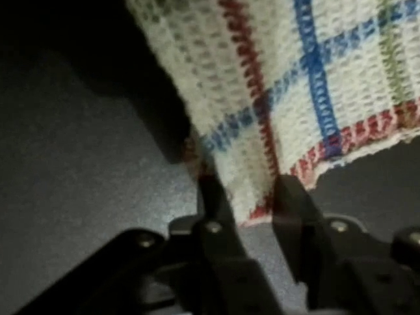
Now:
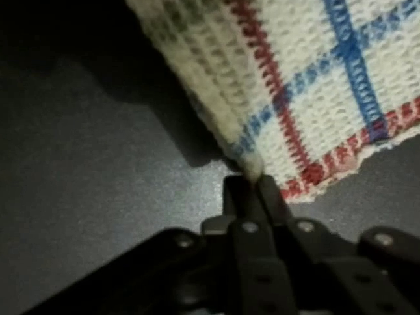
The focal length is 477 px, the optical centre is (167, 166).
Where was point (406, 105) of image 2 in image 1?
[360, 123]
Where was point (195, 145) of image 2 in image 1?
[172, 141]
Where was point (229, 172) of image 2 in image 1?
[202, 170]
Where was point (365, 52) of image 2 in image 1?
[326, 66]
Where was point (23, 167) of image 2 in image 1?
[5, 151]
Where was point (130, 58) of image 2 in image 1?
[114, 54]
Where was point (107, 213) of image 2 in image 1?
[81, 206]
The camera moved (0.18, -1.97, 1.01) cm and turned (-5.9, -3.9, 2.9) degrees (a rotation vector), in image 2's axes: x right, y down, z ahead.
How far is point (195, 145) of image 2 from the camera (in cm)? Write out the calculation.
In image 1: (172, 141)
Lens distortion: small
With the camera's turn undone = (172, 141) rotated by (5.9, 3.9, -2.9) degrees = (202, 90)
Shift in y = 90 - 145 = -55 px
Pixels from centre = 90 - 166 = -76 px
Depth = (focal length · move down - pixels from centre · move ahead) / shift = (477 · (-1.97) - (-76) · 1.01) / (-55) = (-939.69 - (-76.76)) / (-55) = -862.93 / (-55) = 15.7 cm
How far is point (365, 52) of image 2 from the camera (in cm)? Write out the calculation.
In image 1: (326, 66)
Lens distortion: small
With the camera's turn undone = (326, 66) rotated by (5.9, 3.9, -2.9) degrees = (361, 1)
Shift in y = 1 - 52 = -51 px
Pixels from centre = 1 - 166 = -165 px
Depth = (focal length · move down - pixels from centre · move ahead) / shift = (477 · (-1.97) - (-165) · 1.01) / (-51) = (-939.69 - (-166.65)) / (-51) = -773.04 / (-51) = 15.2 cm
